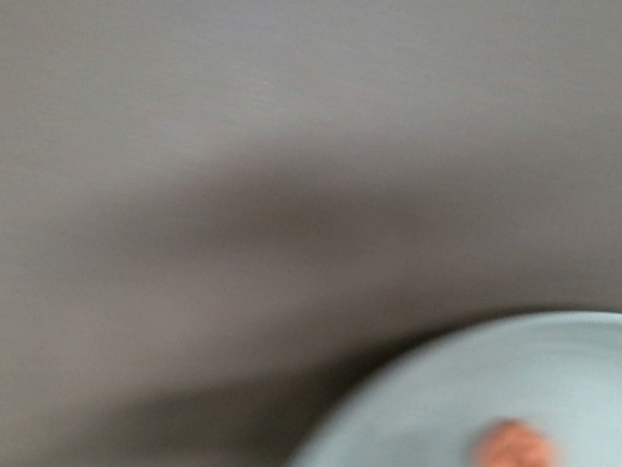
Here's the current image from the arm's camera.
[request] Quick one: depth of the spot at (239, 158)?
[reply] 19.8 cm.
[request] What distance is the spot at (520, 198) from the camera at?
[reply] 19.9 cm.
[request] Give me the depth of the spot at (597, 89).
[reply] 19.5 cm.
[request] Estimate the camera's range to the spot at (425, 92).
[reply] 19.5 cm.
